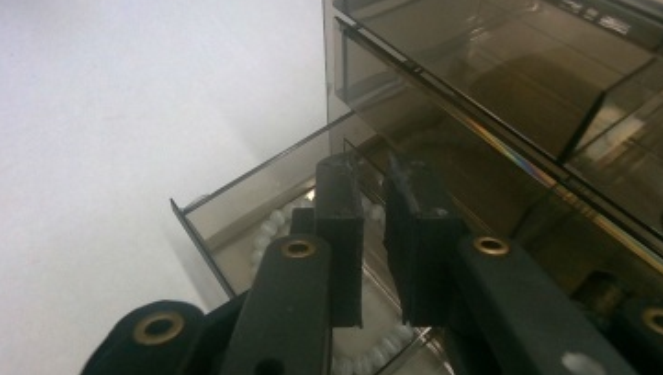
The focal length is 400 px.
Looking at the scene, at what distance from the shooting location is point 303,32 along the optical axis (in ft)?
0.788

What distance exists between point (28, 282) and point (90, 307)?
0.091 ft

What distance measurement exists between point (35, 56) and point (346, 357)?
238 mm

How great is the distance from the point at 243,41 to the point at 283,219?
13.1 cm

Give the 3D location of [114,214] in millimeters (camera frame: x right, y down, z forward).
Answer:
(-88, 11, 163)

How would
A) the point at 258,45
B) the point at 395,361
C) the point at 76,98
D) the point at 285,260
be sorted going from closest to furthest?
the point at 285,260, the point at 395,361, the point at 76,98, the point at 258,45

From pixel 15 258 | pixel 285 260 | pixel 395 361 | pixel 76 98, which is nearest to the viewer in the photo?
pixel 285 260

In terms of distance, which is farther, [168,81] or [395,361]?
[168,81]

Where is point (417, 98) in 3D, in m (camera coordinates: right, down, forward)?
(0.024, -0.025, 0.111)

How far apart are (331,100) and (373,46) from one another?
0.038 meters

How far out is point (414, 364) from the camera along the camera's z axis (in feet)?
0.410

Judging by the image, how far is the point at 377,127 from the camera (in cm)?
13.6

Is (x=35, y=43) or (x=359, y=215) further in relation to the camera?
(x=35, y=43)

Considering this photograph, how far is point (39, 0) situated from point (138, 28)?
0.266 ft

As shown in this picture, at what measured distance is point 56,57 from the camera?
0.227m

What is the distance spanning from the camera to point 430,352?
12.7 cm

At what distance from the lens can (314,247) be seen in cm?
7.3

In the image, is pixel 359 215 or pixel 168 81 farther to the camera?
pixel 168 81

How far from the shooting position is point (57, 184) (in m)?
0.172

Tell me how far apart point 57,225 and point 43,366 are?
56 millimetres

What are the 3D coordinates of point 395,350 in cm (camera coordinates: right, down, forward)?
(2.1, 5.3, 12.7)

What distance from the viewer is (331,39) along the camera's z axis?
129 mm

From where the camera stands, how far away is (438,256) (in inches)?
2.96
